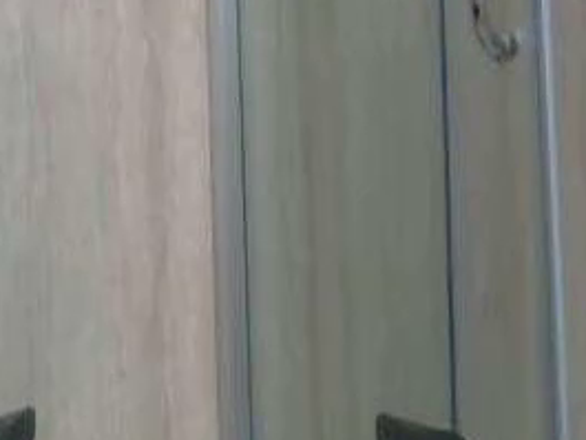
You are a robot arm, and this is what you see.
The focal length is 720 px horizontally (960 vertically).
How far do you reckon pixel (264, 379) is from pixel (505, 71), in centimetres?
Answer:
44.6cm
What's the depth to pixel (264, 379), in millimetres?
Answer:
959mm
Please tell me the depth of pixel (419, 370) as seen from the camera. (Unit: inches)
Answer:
29.1in
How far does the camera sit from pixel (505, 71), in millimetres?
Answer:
666mm
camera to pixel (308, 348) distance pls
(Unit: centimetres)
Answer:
94.4cm
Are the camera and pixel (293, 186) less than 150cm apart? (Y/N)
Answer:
Y
